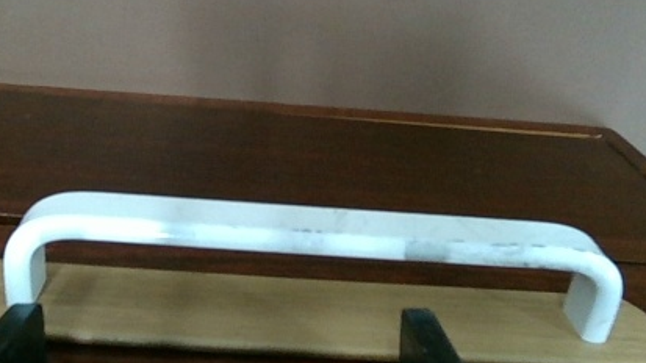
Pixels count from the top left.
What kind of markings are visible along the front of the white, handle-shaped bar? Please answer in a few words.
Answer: Faint grey smudges or scuffs
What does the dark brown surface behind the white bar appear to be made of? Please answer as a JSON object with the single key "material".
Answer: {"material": "wood"}
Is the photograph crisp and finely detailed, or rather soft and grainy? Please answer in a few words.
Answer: Rather soft and grainy
I need the distance between the fingertips and the spot at (302, 310). In cm, please. Digits only.
Answer: 2.4
